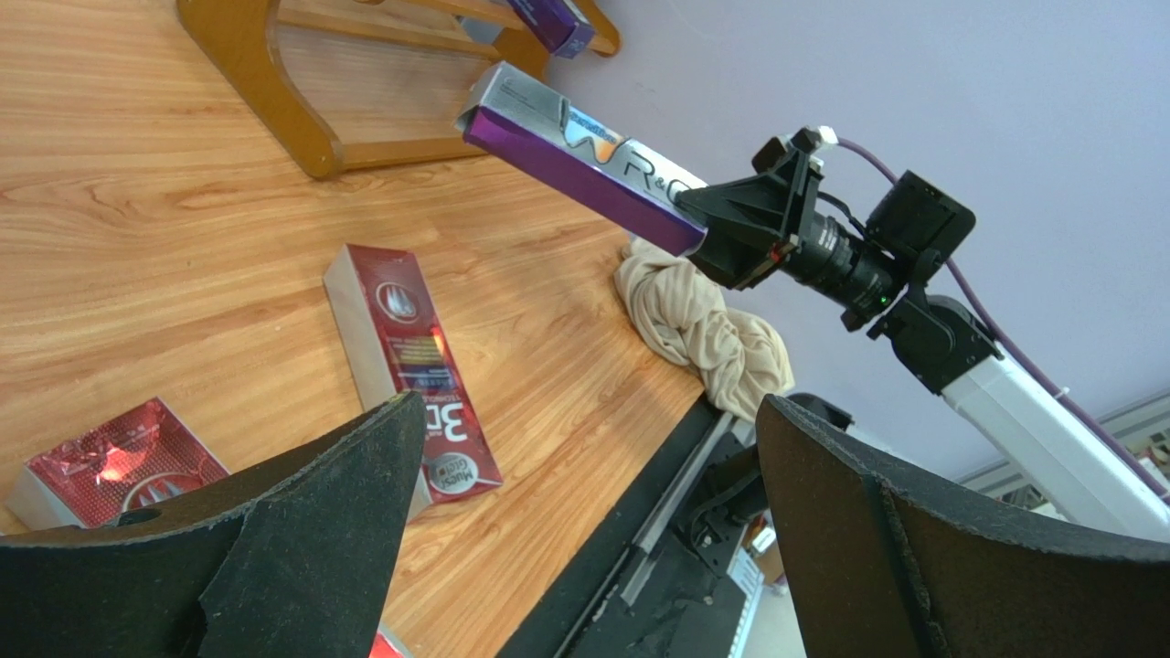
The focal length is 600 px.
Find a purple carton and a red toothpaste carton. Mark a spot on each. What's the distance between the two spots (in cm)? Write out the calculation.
Purple carton: at (522, 122), depth ~ 40.3 cm
Red toothpaste carton: at (376, 286), depth ~ 41.2 cm
Offset across the image ~ 15.1 cm
Depth offset = 41.2 - 40.3 = 0.9 cm
Distance = sqrt(offset across the image**2 + depth offset**2) = sqrt(15.1**2 + 0.9**2) = 15.1 cm
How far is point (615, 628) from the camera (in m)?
0.433
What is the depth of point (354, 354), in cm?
40.5
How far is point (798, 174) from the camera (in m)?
0.470
